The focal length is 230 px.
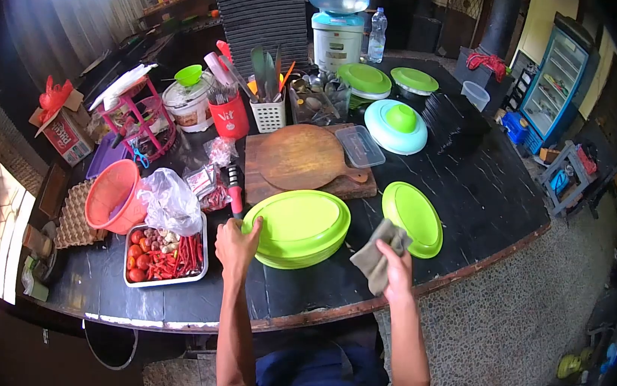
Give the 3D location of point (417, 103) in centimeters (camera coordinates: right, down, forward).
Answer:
(49.5, -40.1, 90.0)

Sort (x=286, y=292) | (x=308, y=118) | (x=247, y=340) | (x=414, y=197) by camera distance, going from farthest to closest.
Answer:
(x=308, y=118) → (x=414, y=197) → (x=286, y=292) → (x=247, y=340)

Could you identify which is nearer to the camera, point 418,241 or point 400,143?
point 418,241

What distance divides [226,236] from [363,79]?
745mm

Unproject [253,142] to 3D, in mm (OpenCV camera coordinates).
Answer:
(-179, -166, 725)

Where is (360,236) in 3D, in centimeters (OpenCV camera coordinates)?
(13.9, 11.5, 60.1)

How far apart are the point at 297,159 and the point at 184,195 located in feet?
1.095

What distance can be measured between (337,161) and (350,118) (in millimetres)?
283

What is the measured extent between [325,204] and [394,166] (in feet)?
1.099

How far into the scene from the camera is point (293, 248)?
47.5 centimetres

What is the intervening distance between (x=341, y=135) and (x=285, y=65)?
29.6 cm

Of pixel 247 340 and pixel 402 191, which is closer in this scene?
pixel 247 340

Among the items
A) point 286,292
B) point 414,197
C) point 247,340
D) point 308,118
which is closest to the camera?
point 247,340

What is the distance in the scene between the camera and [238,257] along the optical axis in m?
0.400

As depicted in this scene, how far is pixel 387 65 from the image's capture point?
1115 mm

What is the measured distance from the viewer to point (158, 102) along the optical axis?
69.8cm

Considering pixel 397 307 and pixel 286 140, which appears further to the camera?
pixel 286 140

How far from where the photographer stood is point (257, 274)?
547mm

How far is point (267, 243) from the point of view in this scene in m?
0.475

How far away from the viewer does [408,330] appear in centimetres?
36.8

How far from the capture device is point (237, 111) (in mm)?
708

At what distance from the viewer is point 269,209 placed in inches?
20.18

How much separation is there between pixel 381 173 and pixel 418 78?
20.93 inches
